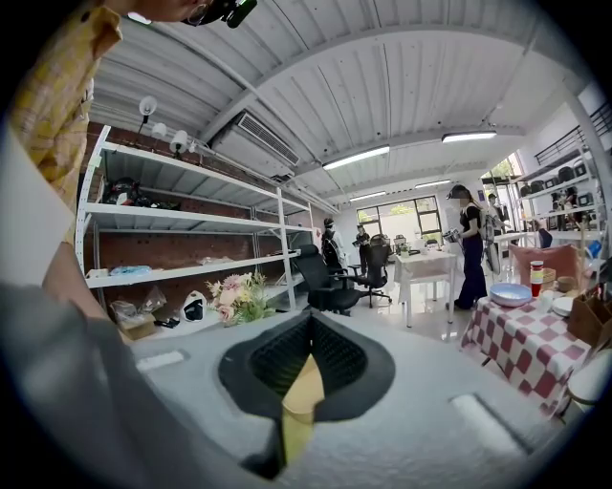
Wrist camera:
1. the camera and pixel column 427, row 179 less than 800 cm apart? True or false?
true
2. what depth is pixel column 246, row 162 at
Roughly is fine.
That's 228 cm.
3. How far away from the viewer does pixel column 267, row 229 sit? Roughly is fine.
It's roughly 214 cm from the lens.
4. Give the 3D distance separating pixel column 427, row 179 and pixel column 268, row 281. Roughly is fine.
It comes to 550 cm.
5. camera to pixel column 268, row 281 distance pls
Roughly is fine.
Estimated at 253 cm.
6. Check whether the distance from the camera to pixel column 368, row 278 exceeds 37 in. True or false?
true
